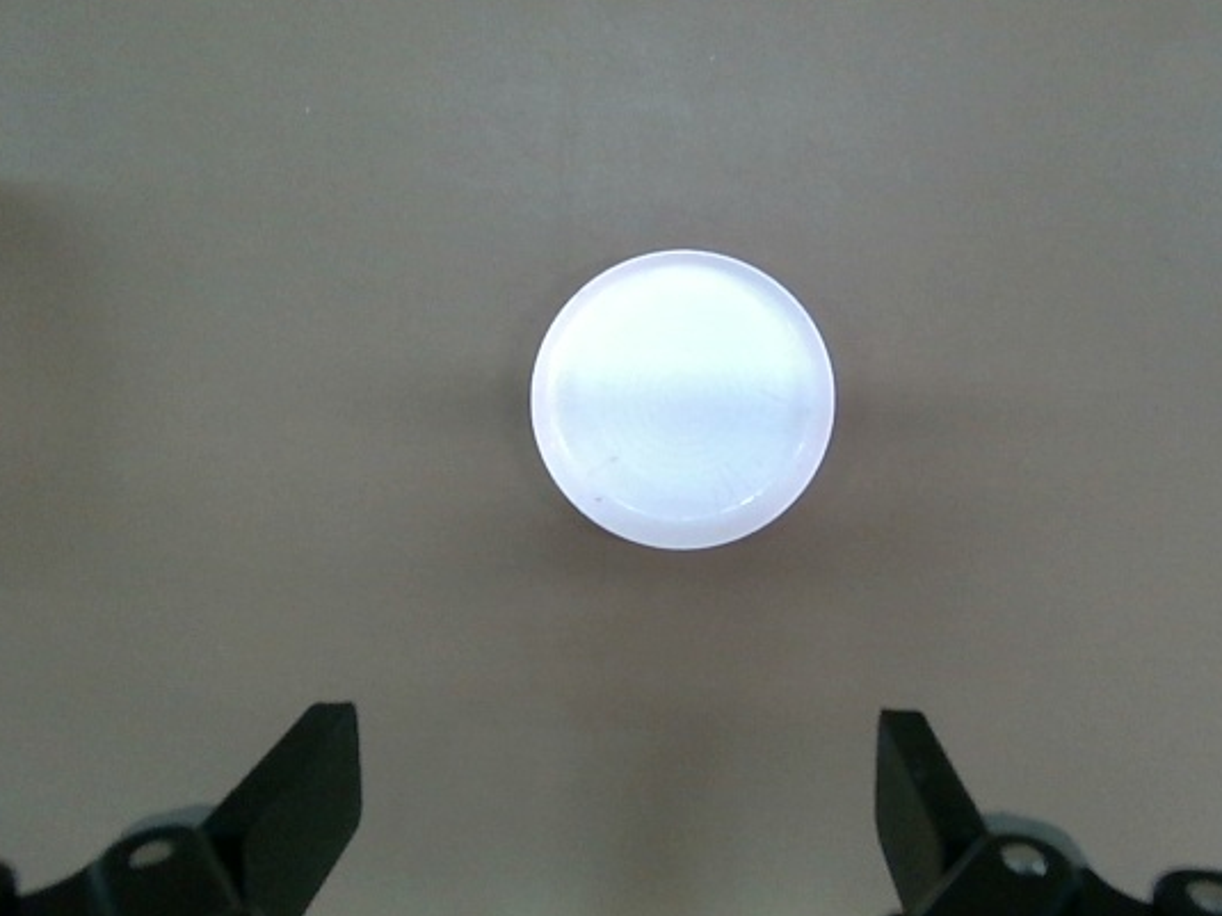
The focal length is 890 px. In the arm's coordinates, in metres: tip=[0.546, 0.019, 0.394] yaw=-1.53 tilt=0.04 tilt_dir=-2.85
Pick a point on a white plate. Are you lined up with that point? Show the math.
White plate: at (681, 380)
Spot straight below the gripper: (654, 406)
Error right in the picture: about 0.018 m
Error up in the picture: about 0.016 m
Picture right, in the arm's axes = (cos(yaw), sin(yaw)) = (cos(-1.53), sin(-1.53)) = (0.041, -0.999)
Picture up, in the arm's axes = (-sin(yaw), cos(yaw)) = (0.999, 0.041)
Move = error right * picture right + error up * picture up = 0.018 * (0.041, -0.999) + 0.016 * (0.999, 0.041) = (0.017, -0.017) m
Goal = tip + move = (0.546, 0.019) + (0.017, -0.017) = (0.563, 0.002) m
Length of the move = sqrt(0.017^2 + (-0.017)^2) = 0.024 m
Lined up (within 0.02 m)? 0.024 >= 0.02, so no
